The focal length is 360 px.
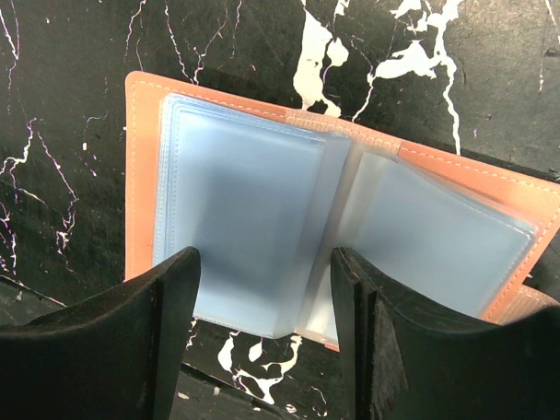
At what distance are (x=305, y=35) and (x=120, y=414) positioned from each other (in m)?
0.12

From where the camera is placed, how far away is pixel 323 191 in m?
0.13

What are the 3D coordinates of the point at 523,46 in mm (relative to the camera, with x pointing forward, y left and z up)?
(107, -73, 49)

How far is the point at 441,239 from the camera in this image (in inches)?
4.97

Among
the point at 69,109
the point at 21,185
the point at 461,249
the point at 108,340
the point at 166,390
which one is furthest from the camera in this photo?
the point at 21,185

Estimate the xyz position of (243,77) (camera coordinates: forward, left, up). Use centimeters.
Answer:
(13.6, 1.4, 4.9)

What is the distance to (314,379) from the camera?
18.8cm

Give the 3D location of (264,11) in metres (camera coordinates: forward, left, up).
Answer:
(0.124, 0.005, 0.068)

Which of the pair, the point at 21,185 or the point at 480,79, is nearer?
the point at 480,79

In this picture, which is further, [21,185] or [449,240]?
[21,185]

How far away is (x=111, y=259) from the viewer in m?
0.20

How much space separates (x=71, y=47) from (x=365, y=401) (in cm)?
17.2

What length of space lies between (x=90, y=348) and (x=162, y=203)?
88 millimetres

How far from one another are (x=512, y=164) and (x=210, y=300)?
12.8 cm

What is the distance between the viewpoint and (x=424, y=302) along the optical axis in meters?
0.09

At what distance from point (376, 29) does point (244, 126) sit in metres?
0.05

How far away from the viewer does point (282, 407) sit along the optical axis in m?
0.20

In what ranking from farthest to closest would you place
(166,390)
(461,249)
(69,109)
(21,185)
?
(21,185) → (69,109) → (461,249) → (166,390)

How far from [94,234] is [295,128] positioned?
131mm

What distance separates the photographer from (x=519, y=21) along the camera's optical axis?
105 mm

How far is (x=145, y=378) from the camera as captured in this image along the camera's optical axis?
87 millimetres

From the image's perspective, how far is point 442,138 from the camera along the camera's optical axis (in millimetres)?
124

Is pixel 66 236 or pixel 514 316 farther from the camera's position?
pixel 66 236
